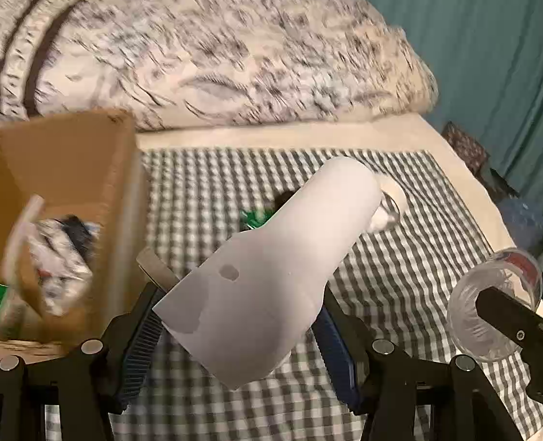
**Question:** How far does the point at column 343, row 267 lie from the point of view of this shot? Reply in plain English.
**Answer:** The point at column 343, row 267 has a depth from the camera of 372 millimeters.

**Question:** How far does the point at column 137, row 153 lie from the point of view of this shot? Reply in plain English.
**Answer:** The point at column 137, row 153 has a depth from the camera of 297 millimeters.

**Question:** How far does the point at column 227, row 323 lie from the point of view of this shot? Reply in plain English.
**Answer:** The point at column 227, row 323 has a depth from the camera of 80 millimeters.

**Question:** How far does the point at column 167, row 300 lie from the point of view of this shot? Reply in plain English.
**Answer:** The point at column 167, row 300 has a depth from the camera of 80 millimeters.

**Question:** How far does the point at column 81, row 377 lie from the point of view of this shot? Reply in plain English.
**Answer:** The point at column 81, row 377 has a depth from the camera of 57 millimeters.

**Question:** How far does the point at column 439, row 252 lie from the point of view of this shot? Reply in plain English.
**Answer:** The point at column 439, row 252 has a depth from the camera of 404 millimeters.

